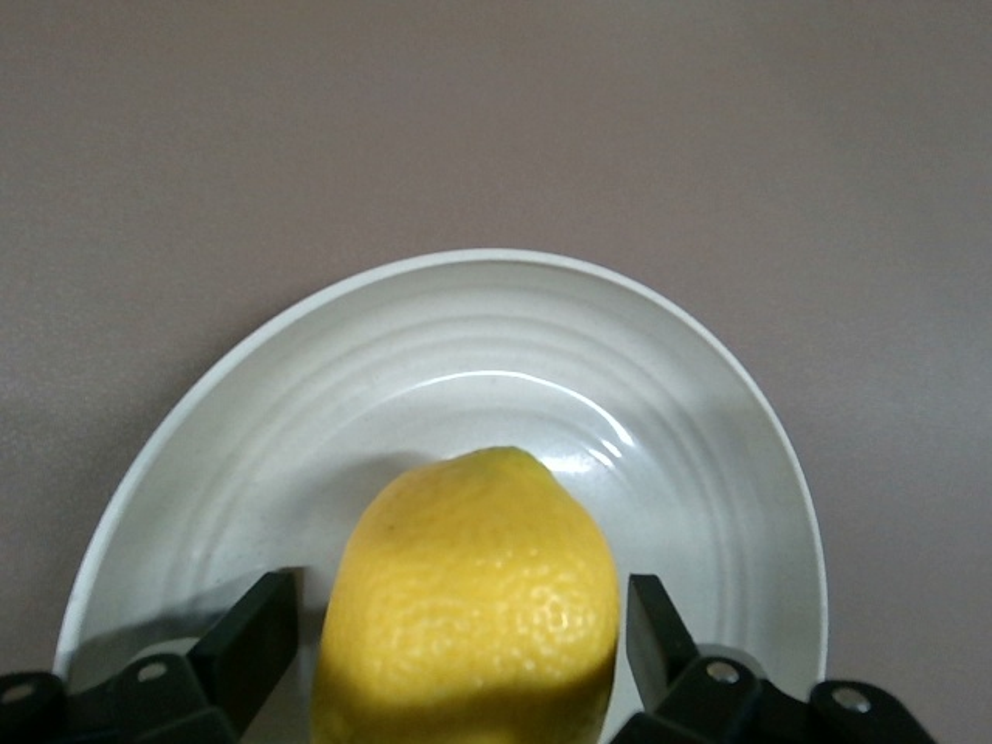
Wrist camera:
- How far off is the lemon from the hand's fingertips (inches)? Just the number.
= 2.6
